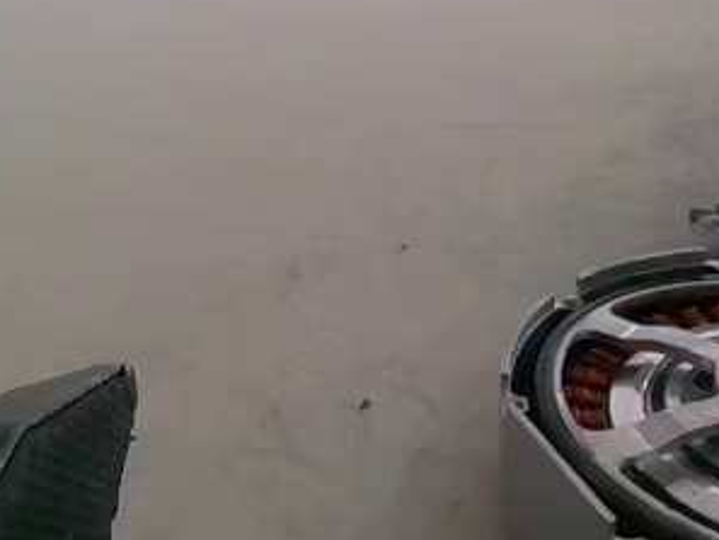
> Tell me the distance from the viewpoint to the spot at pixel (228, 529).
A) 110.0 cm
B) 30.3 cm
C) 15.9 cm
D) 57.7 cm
C)
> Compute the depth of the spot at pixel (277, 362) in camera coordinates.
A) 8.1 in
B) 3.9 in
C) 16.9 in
A)
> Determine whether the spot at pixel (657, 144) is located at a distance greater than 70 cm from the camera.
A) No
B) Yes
A)
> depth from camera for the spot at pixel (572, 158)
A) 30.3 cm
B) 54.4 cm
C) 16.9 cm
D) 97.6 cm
A)
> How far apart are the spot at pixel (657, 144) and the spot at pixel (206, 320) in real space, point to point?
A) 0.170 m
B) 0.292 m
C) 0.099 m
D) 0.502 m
A)
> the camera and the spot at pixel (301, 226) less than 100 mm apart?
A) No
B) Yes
A)
